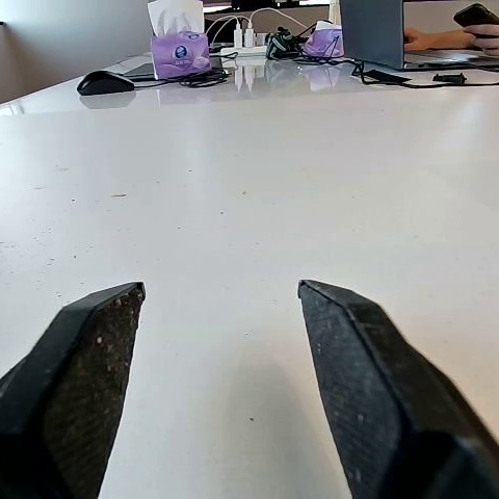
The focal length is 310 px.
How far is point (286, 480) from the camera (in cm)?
8.8
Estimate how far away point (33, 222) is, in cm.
21.6
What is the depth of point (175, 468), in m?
0.091
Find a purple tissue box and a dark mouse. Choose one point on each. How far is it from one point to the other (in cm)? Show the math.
Purple tissue box: at (179, 46), depth ≈ 61.7 cm
Dark mouse: at (103, 82), depth ≈ 59.0 cm
Gap in the image plane ≈ 16.4 cm
Depth gap = 61.7 - 59.0 = 2.7 cm
Total distance = sqrt(gap in the image plane^2 + depth gap^2) = sqrt(16.4^2 + 2.7^2) = 16.6 cm
